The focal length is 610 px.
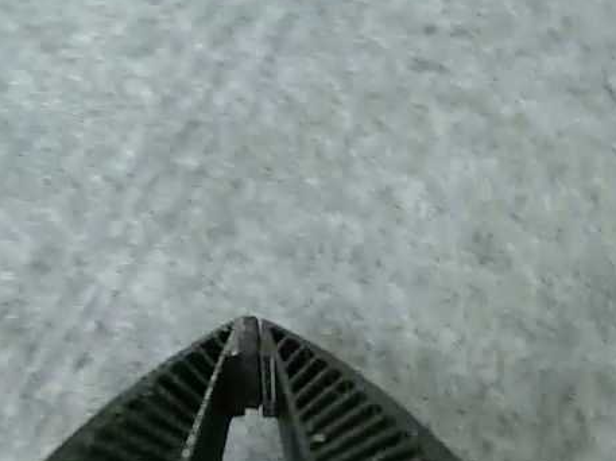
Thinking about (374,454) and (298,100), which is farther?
(298,100)

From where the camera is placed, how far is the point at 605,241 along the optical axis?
173 millimetres

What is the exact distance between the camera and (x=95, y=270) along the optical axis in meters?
0.161

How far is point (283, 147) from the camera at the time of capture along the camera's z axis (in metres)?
0.175

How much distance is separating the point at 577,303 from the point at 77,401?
0.132 metres

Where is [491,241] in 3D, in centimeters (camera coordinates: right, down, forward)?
(5.0, 0.3, 17.1)

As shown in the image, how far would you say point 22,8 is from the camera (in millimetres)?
184

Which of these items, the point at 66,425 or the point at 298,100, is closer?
the point at 66,425

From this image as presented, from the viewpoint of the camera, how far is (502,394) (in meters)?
0.157

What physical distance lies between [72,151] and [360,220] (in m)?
0.083

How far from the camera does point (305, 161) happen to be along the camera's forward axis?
0.175m

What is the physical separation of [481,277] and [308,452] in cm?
9.3

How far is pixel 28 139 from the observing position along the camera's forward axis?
17.1 centimetres

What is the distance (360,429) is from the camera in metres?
0.092

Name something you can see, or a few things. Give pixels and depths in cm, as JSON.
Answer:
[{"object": "grey felt table", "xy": [434, 121], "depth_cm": 18.2}]

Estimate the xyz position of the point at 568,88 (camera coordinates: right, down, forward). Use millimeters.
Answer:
(78, -43, 188)

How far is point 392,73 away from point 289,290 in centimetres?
7.4

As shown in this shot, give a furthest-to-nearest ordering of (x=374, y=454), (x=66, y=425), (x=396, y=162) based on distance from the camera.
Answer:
(x=396, y=162)
(x=66, y=425)
(x=374, y=454)
